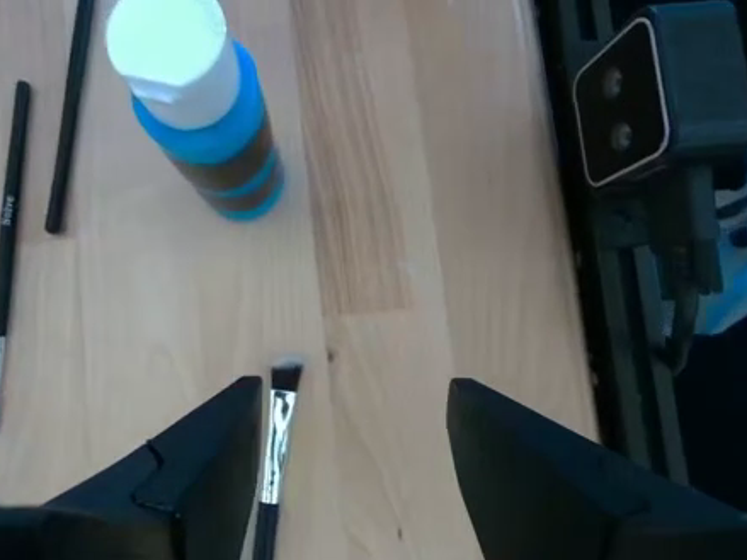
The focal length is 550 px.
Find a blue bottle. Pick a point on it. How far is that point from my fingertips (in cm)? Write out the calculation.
Where the fingertips would meet: at (354, 401), depth ≈ 11.0 cm
Blue bottle: at (186, 67), depth ≈ 11.8 cm
Forward = object depth − fingertip depth = 11.8 − 11.0 = 0.8 cm
Right of the fingertips ≈ -3.5 cm
Down from the fingertips ≈ -7.0 cm
Total distance = √(forward² + right² + down²) = √(0.8² + (-3.5)² + (-7.0)²) = 7.9 cm
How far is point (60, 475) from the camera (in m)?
0.21
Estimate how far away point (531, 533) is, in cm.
7.4
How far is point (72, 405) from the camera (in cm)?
21.2
